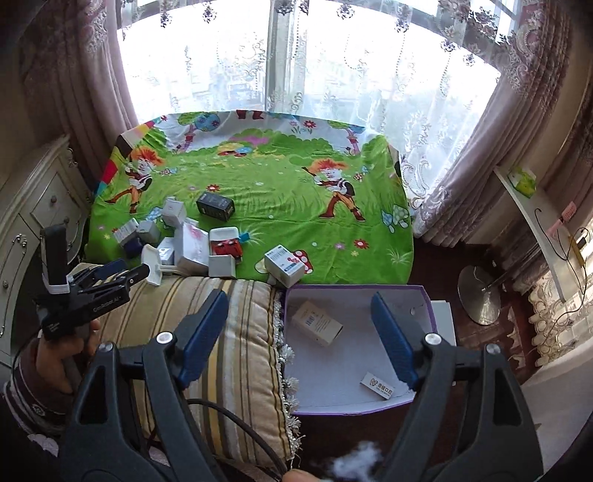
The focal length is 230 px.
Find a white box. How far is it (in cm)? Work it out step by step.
Pixel: (281, 263)
Endpoints: (267, 252), (299, 279)
Size in the image = √((299 - 267)² + (279 - 252)²) = 42 px
Real size ≈ 7.7 cm
Depth = focal length · real size / size in the image = 230 · 7.7 / 42 = 42.2 cm
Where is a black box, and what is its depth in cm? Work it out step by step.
Pixel: (213, 204)
Endpoints: (212, 216), (219, 194)
Size in the image = √((219 - 212)² + (216 - 194)²) = 23 px
Real size ≈ 5.3 cm
Depth = focal length · real size / size in the image = 230 · 5.3 / 23 = 53.0 cm
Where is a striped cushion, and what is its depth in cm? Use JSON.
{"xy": [241, 377], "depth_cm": 23.7}
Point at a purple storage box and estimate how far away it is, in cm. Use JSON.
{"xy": [330, 373], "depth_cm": 41.3}
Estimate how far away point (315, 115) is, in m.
0.819
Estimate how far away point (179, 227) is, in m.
0.413
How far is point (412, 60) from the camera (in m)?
0.601
